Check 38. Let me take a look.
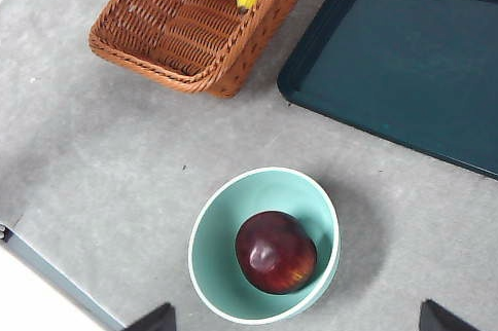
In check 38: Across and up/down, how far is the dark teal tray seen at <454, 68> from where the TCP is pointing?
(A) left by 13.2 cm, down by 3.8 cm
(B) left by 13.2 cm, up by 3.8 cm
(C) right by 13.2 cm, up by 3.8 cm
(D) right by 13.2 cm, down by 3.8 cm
C

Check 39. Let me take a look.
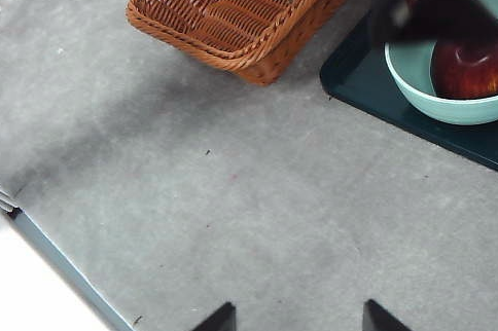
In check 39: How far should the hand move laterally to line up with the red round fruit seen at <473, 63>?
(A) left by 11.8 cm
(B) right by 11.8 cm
B

